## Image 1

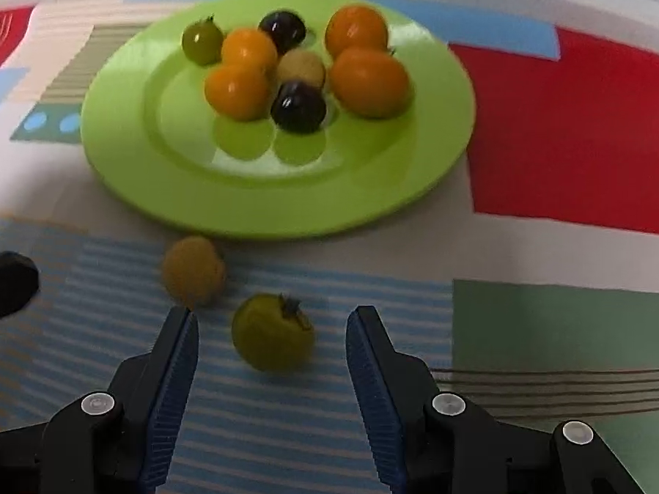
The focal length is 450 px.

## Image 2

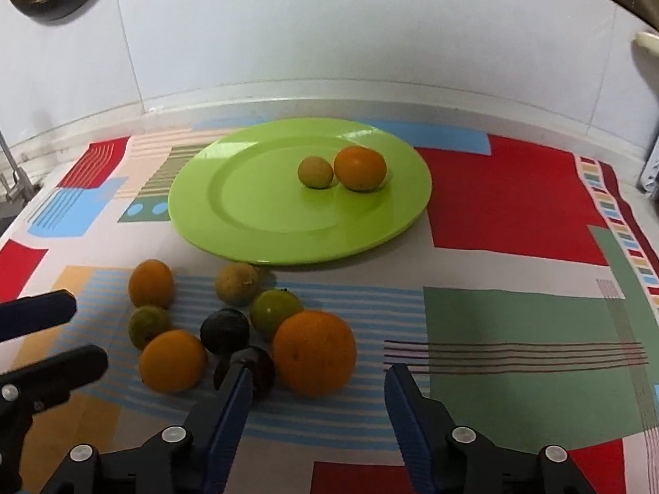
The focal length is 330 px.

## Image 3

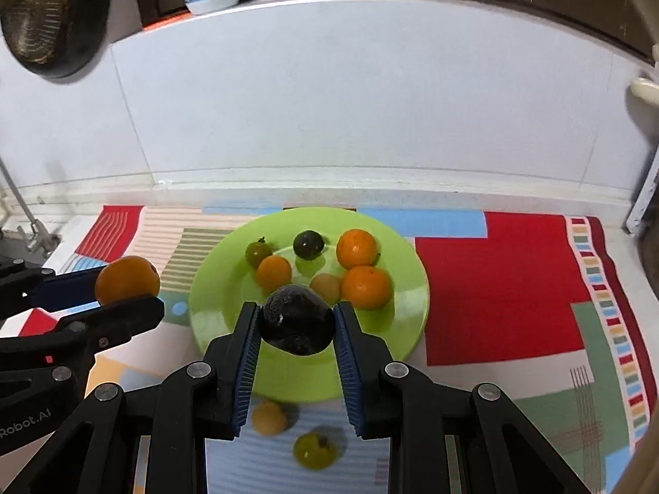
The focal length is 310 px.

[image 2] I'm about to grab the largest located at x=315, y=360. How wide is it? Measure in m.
It's about 0.039 m across.
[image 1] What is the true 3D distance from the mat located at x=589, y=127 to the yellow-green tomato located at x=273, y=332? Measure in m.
0.233 m
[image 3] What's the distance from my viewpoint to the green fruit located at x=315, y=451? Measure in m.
0.163 m.
